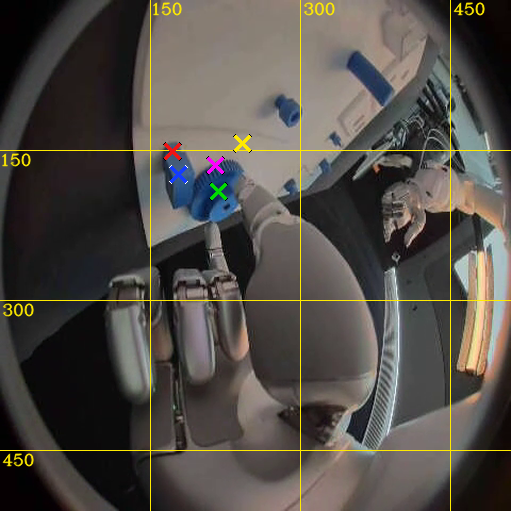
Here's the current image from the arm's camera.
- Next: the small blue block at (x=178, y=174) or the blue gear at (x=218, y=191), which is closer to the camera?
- the small blue block
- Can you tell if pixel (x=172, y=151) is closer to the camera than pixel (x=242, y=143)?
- yes
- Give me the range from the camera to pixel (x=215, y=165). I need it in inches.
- 4.1 inches
